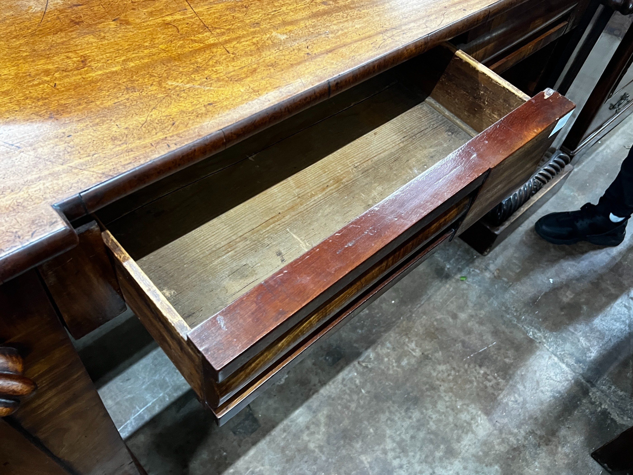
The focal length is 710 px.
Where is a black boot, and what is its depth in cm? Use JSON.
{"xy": [582, 226], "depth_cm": 202.3}
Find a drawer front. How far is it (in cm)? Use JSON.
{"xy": [355, 245], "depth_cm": 100.6}
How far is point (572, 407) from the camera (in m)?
1.731
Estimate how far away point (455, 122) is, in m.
1.415
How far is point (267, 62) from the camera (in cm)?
108.5
